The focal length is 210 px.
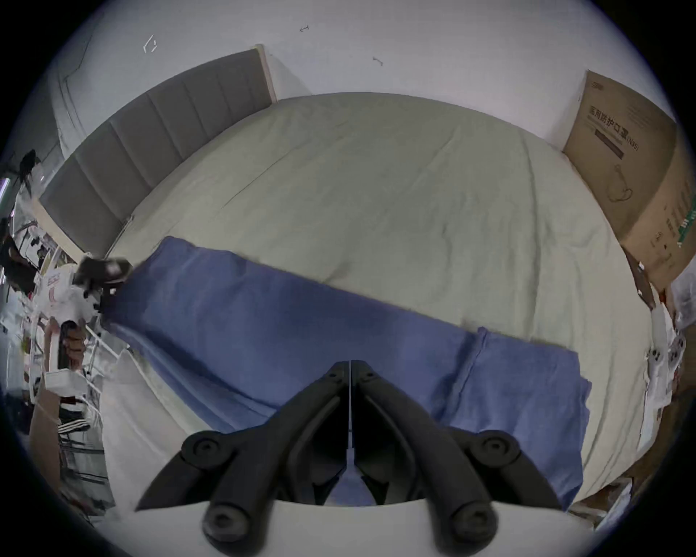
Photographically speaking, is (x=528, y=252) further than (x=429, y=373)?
Yes

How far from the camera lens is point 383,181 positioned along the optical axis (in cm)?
29.5

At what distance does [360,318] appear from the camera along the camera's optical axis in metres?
0.187

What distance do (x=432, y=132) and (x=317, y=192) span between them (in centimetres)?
35.0

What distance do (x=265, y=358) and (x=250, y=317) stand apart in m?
0.048

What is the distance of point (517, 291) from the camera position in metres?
0.189

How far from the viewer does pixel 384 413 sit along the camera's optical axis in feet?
0.200

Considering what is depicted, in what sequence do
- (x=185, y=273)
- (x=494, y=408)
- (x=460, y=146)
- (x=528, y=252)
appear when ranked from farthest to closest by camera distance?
(x=460, y=146), (x=185, y=273), (x=528, y=252), (x=494, y=408)

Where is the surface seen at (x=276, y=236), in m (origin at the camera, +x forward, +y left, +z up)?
(0.258, 0.094, 0.056)

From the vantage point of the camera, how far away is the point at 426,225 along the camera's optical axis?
0.801 ft

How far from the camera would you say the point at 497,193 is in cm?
27.2

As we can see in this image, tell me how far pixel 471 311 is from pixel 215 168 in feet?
1.979

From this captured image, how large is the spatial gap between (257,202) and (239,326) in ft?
0.681

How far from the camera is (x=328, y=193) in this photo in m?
0.290

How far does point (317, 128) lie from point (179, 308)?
50.9cm

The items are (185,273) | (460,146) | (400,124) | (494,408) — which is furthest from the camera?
(400,124)

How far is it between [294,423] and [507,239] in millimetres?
308

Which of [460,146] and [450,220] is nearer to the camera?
[450,220]

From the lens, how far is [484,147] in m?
0.359

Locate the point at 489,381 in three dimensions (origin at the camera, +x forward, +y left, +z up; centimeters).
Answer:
(14.6, -13.2, -9.5)

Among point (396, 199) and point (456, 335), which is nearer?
point (456, 335)

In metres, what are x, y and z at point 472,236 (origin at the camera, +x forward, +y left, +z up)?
(0.230, -0.160, 0.054)

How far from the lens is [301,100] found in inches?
27.65
